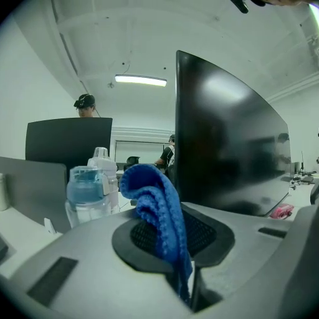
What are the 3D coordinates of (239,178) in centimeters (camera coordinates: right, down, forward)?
(13.7, 3.4, 12.7)

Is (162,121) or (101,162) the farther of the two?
(162,121)

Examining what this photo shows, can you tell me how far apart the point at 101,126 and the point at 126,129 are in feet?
8.626

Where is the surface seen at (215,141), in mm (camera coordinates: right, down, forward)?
(78, -26, 118)

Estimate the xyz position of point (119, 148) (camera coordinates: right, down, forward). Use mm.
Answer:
(-1441, -390, 3330)

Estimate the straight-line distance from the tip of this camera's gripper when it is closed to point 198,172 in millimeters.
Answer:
44

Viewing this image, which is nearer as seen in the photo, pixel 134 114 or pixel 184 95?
pixel 184 95

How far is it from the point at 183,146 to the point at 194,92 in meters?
0.083

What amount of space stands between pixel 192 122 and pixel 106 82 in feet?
11.409

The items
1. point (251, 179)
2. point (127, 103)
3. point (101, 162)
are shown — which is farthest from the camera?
point (127, 103)

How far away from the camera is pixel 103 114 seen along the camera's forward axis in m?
2.956

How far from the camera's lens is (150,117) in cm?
320.0

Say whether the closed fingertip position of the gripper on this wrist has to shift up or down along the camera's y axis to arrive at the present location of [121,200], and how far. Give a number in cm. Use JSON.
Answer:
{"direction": "down", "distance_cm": 23.9}

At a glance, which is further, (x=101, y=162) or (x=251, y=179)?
(x=101, y=162)

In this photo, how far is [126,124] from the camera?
10.140 ft

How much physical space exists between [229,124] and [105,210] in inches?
9.93

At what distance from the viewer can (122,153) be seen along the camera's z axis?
3.339 m

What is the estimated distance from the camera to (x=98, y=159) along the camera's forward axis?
0.654 feet

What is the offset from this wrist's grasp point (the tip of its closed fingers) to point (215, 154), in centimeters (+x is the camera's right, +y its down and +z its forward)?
(5.7, -5.8, 0.9)

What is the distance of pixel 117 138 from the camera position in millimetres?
3281

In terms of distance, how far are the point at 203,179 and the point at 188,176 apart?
0.077 ft

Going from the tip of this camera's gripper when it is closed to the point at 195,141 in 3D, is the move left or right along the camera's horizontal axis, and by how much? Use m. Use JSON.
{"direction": "right", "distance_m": 0.025}

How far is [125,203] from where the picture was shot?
22.88 inches

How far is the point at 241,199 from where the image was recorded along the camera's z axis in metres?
0.130

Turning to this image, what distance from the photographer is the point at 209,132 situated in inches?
4.57

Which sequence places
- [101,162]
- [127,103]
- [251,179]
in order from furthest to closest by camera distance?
1. [127,103]
2. [101,162]
3. [251,179]

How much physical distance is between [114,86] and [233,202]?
3600 mm
